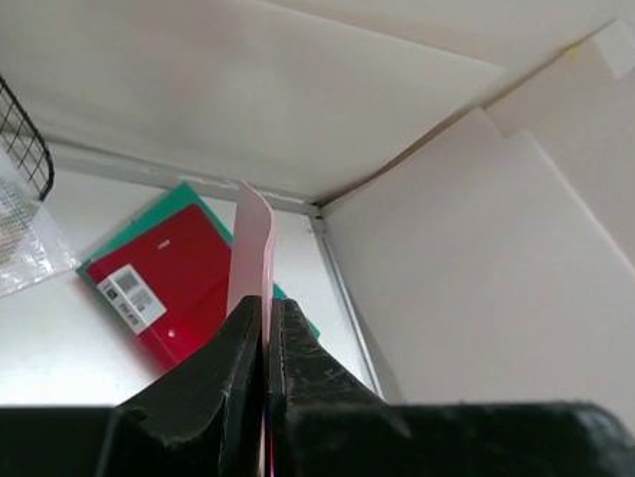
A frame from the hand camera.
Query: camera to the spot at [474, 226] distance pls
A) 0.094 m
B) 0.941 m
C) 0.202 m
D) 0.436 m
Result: B
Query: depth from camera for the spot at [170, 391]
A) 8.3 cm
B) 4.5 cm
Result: A
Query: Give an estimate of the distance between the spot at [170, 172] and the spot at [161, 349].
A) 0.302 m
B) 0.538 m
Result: A
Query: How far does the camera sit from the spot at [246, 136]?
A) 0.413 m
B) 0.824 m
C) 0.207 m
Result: B
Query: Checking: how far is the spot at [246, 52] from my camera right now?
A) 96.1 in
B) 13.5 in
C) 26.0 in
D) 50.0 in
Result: C
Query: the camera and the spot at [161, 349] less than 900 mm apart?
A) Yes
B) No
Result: A
